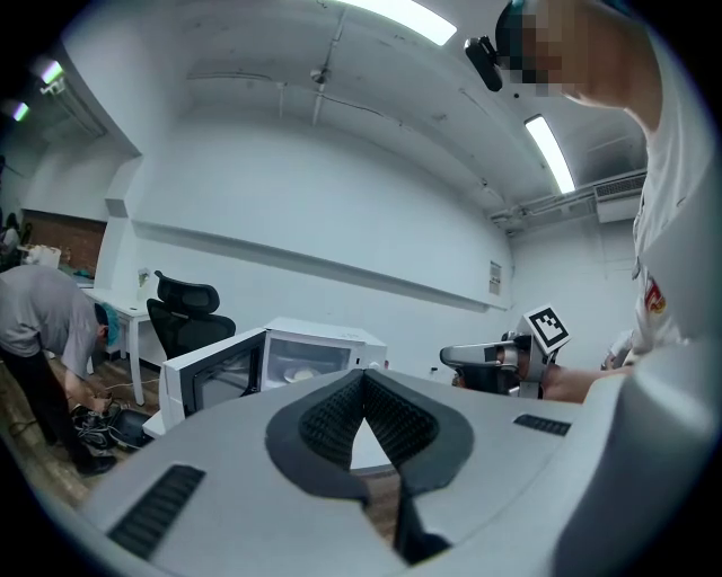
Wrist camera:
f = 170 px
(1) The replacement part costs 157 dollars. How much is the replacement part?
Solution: 157 dollars
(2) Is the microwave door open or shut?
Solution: Open
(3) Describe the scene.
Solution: A gripper with dark, textured fingers is in the foreground of a white-walled room with bright ceiling lights. Behind it are a white appliance and a black office chair. One person bends over on the left, while another stands close by on the right with a blurred face.
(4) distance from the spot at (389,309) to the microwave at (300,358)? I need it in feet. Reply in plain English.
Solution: Best guess: 4.2 ft.
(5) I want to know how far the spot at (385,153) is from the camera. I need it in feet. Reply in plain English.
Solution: Looks like 5.9 ft.
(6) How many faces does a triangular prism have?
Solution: Five
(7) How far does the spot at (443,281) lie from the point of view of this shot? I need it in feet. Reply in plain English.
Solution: About 6.6 ft from the camera.
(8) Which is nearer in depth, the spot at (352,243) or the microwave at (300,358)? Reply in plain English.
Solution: The microwave at (300,358) sits closer.
